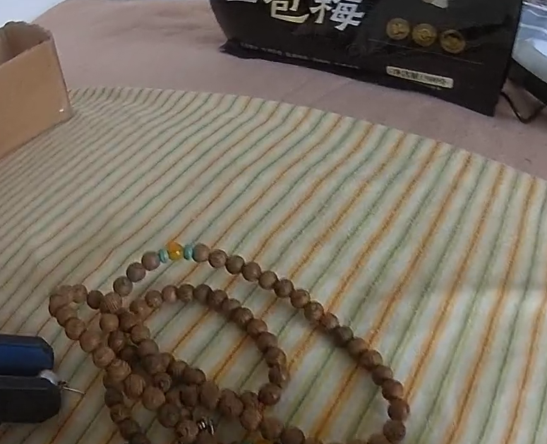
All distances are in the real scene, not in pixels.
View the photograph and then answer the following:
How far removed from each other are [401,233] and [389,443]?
91 millimetres

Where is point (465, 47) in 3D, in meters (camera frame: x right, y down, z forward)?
(0.121, -0.123, 0.253)

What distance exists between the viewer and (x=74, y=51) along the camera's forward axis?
1.368 feet

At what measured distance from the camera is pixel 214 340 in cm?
14.0

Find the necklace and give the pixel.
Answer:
[250,375]

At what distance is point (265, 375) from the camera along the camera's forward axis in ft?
0.425

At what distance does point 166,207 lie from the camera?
0.643 ft

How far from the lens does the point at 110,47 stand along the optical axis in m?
0.409

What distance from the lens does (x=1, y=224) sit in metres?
0.199

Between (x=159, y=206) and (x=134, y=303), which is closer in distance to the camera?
(x=134, y=303)

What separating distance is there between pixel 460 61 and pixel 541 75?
7.8 centimetres

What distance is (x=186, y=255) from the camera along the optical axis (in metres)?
0.162

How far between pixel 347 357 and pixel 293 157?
115 mm

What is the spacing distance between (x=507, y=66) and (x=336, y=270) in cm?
20.0

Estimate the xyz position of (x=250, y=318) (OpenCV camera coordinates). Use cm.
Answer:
(-0.8, 3.2, 14.4)

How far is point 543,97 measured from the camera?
10.95 inches

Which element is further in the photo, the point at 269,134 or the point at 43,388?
the point at 269,134

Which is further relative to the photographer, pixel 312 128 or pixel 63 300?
pixel 312 128
